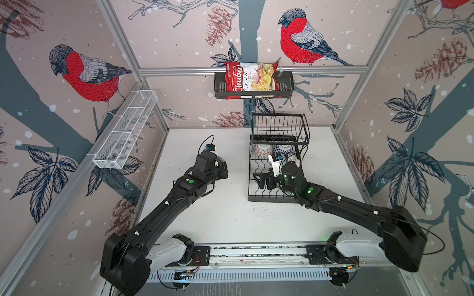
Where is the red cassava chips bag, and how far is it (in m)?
(240, 77), 0.883 m
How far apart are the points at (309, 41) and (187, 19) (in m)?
0.572
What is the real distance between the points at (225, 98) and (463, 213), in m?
0.959
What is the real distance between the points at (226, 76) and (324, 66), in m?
0.520
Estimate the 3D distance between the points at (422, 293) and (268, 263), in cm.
58.2
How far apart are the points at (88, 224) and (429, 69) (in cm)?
134.8
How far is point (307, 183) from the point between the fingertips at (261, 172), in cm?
22.4
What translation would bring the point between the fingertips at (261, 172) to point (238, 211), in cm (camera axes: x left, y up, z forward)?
10.8, -19.5, 5.3
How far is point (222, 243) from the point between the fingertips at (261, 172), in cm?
35.0
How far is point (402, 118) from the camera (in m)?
0.752
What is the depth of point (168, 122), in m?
1.237
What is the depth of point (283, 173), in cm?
62.1
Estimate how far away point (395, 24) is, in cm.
77.3
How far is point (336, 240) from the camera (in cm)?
64.9
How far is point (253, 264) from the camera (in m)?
0.735
